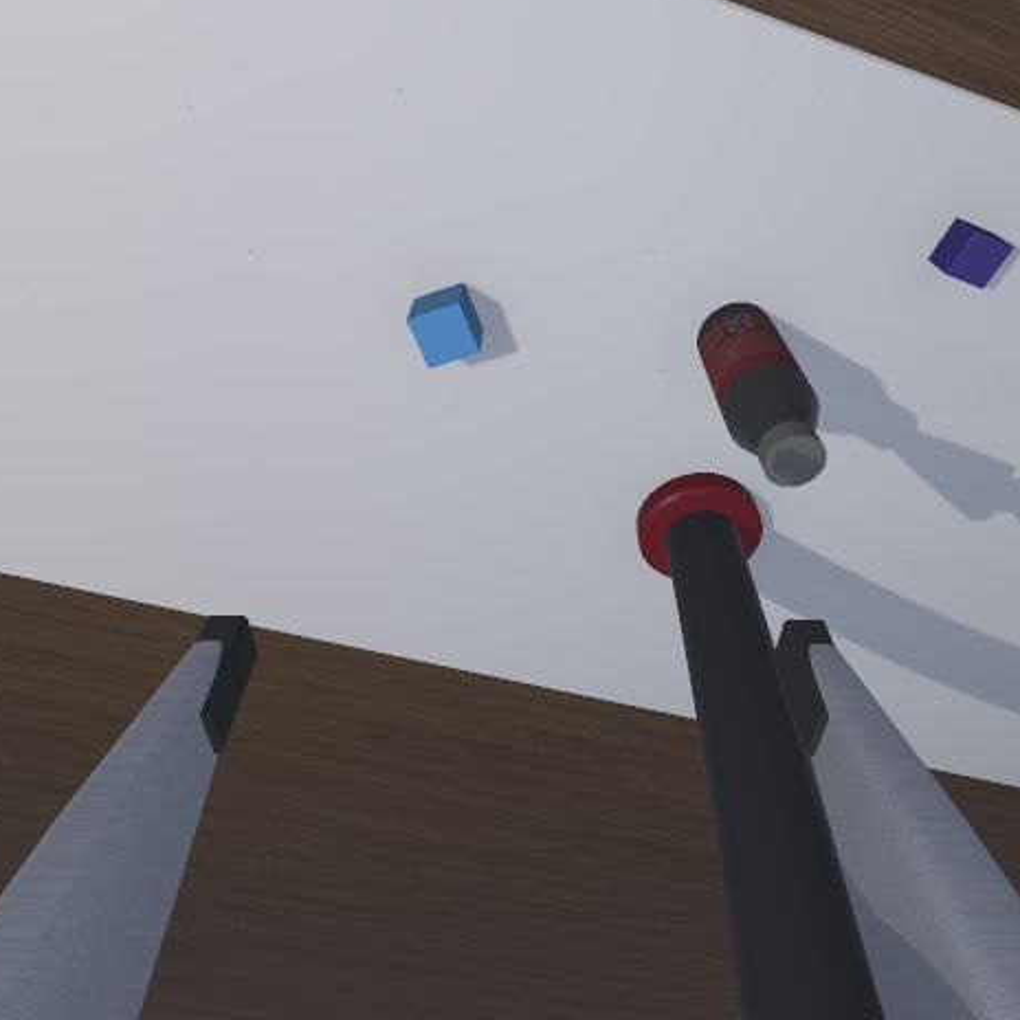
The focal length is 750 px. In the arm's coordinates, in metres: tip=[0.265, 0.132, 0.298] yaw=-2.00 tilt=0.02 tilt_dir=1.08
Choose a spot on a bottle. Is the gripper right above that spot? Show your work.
Bottle: at (761, 392)
Where the gripper would land: (536, 174)
Error right in the image ≈ 0.116 m
Error up in the image ≈ -0.078 m
Image right, in the arm's axes = (cos(yaw), sin(yaw)) = (cos(-2.00), sin(-2.00)) = (-0.416, -0.909)
Image up, in the arm's axes = (-sin(yaw), cos(yaw)) = (0.909, -0.416)
Move = error right × image right + error up × image up = 0.116 × (-0.416, -0.909) + (-0.078) × (0.909, -0.416) = (-0.119, -0.073) m
New position = tip + move = (0.265, 0.132) + (-0.119, -0.073) = (0.146, 0.059) m
Length of the move = √((-0.119)² + (-0.073)²) = 0.140 m
Lined up (within 0.02 m)? 0.140 ≥ 0.02, so no
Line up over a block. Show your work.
Block: at (445, 326)
Where the gripper would land: (536, 174)
Error right in the image ≈ -0.051 m
Error up in the image ≈ -0.077 m
Image right, in the arm's axes = (cos(yaw), sin(yaw)) = (cos(-2.00), sin(-2.00)) = (-0.416, -0.909)
Image up, in the arm's axes = (-sin(yaw), cos(yaw)) = (0.909, -0.416)
Move = error right × image right + error up × image up = -0.051 × (-0.416, -0.909) + (-0.077) × (0.909, -0.416) = (-0.049, 0.078) m
New position = tip + move = (0.265, 0.132) + (-0.049, 0.078) = (0.216, 0.210) m
Length of the move = √((-0.049)² + 0.078²) = 0.092 m
Already lined up (within 0.02 m)? 0.092 ≥ 0.02, so no
